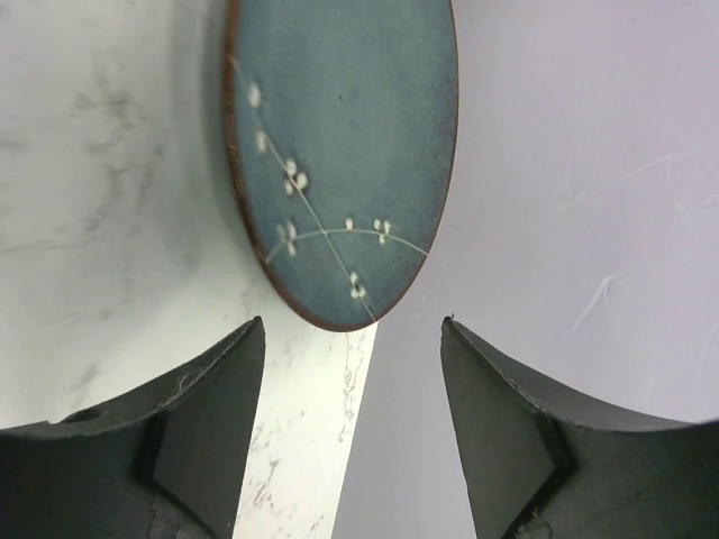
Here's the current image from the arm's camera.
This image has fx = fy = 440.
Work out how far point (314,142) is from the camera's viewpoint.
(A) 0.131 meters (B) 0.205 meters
B
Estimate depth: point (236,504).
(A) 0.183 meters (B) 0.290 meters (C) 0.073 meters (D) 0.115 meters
D
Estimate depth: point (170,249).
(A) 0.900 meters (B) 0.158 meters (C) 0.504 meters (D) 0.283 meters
B
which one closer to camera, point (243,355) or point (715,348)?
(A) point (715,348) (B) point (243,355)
B
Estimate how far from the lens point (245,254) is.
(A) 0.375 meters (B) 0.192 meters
B
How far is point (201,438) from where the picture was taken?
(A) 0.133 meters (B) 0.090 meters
B
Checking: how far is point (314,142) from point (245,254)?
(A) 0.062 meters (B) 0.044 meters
A
